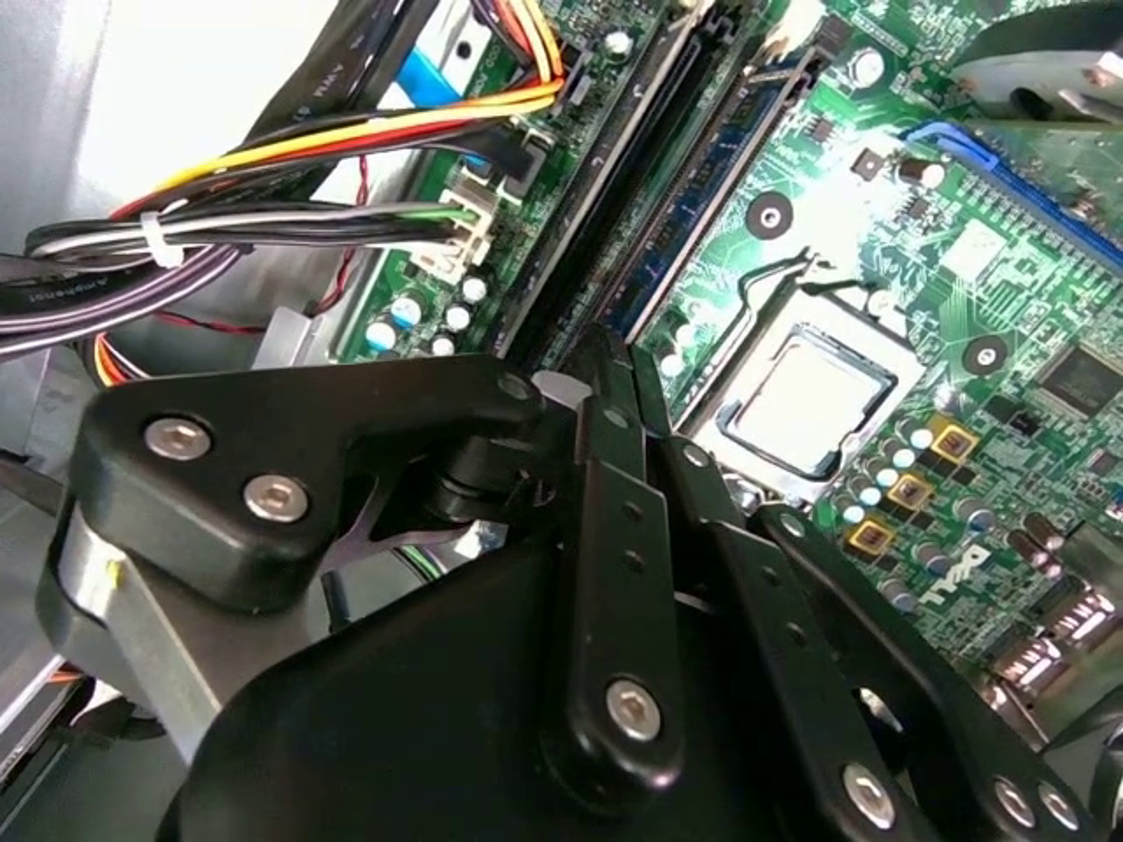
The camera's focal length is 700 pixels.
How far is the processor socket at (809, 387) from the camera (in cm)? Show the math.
Physical size ≈ 5.4 cm
Edge pixels: (746, 475), (862, 314)
Apparent size = √((862 - 746)² + (475 - 314)²) = 198 px
Depth = focal length × physical size / apparent size = 700 × 5.4 / 198 = 19.1 cm
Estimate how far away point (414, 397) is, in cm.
10.2
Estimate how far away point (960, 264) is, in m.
0.181
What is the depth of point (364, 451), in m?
0.093
